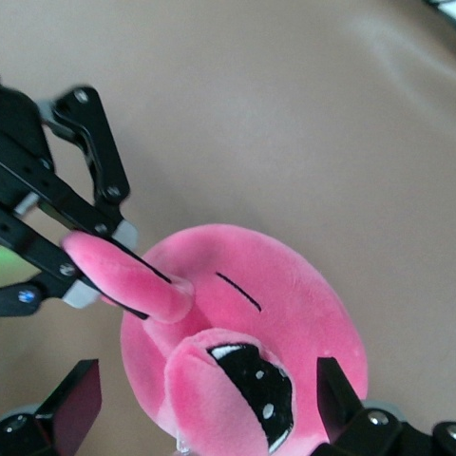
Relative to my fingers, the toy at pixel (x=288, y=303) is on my right.
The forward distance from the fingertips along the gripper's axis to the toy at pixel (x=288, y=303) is 5 cm.
